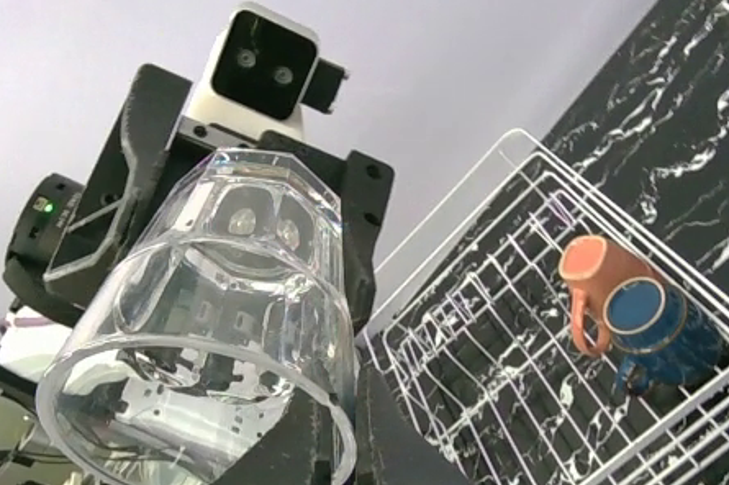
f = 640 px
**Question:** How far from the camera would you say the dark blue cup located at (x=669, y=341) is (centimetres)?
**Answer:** The camera is 47.0 centimetres from the dark blue cup located at (x=669, y=341).

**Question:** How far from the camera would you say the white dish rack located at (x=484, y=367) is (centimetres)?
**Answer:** The camera is 72.7 centimetres from the white dish rack located at (x=484, y=367).

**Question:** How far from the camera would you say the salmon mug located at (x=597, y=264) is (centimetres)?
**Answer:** The camera is 52.3 centimetres from the salmon mug located at (x=597, y=264).

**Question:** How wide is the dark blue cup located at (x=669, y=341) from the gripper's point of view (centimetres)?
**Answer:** Looks like 8.0 centimetres.

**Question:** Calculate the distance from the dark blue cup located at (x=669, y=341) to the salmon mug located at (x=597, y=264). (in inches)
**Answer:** Roughly 3.4 inches in a straight line.

